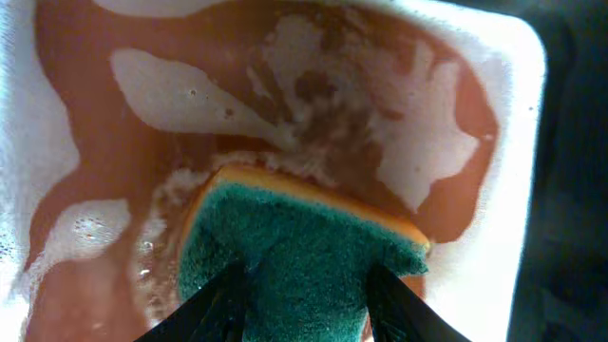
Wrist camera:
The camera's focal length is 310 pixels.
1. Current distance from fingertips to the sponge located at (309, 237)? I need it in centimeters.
around 1.6 cm
